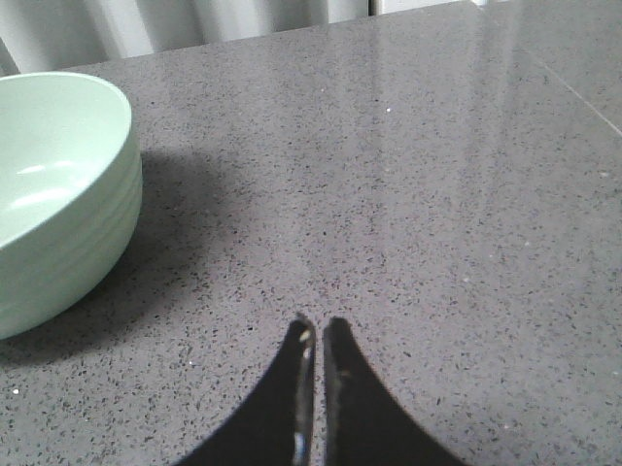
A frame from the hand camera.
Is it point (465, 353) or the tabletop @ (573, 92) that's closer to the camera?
Going with point (465, 353).
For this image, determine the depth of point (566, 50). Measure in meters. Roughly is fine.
Around 0.47 m.
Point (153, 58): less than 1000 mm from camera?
yes
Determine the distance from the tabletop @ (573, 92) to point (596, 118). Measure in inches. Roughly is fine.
I get 2 in.
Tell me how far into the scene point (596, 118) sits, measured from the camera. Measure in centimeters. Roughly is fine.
Maybe 38 cm.
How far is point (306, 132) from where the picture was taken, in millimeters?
I'd estimate 419 mm.
